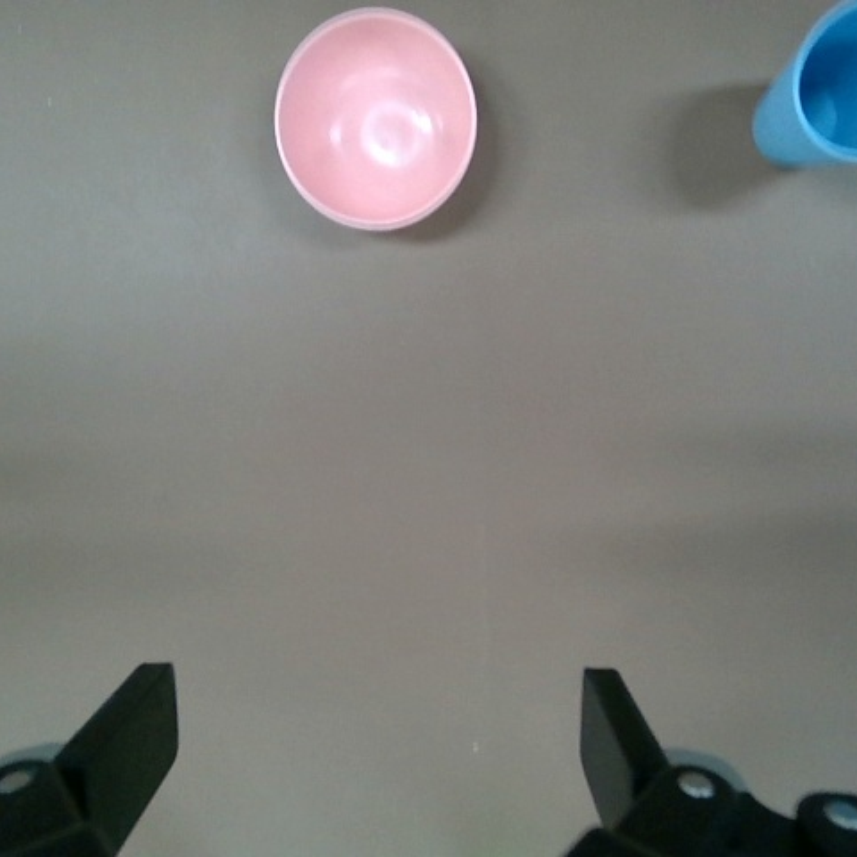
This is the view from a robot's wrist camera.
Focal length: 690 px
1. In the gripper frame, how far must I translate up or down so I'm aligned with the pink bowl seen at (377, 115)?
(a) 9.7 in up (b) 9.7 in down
a
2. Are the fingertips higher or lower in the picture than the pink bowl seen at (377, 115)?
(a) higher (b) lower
b
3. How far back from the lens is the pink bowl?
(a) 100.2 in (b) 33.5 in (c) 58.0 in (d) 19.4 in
d
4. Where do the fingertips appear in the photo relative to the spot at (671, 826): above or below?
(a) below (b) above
b
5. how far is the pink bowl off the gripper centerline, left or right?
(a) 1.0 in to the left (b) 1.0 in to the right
a
